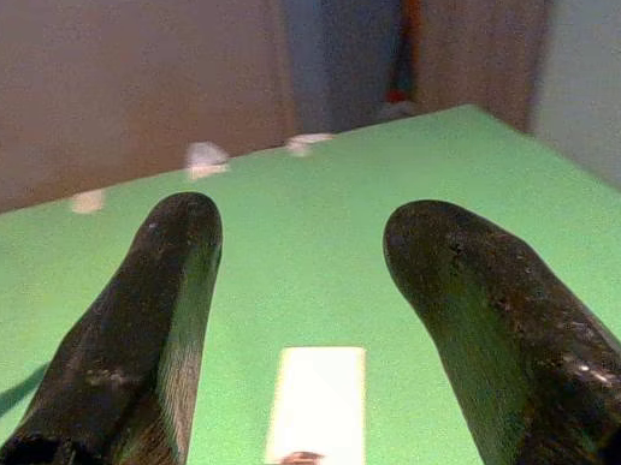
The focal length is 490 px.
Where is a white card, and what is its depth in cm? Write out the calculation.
Position in the image: (317, 405)
Edges: (315, 346), (315, 453)
Size in the image = 453 − 346 = 107 px
True size ≈ 6.4 cm
Depth = focal length × true size / size in the image = 490 × 6.4 / 107 = 29.3 cm
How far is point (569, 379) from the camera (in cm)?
5.8
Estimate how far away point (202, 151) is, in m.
0.560
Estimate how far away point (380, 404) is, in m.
0.278
